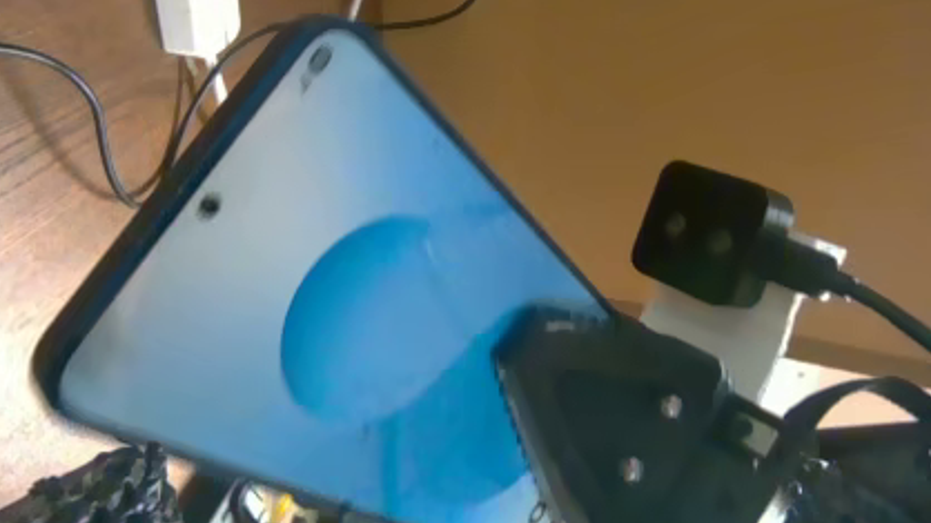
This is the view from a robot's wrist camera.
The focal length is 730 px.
up-down alignment to the phone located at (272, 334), tool frame (centimetres; count up as positive) = 0.2
tool tip to the phone along axis (centimetres) = 3.4
the phone horizontal side vs hand = left
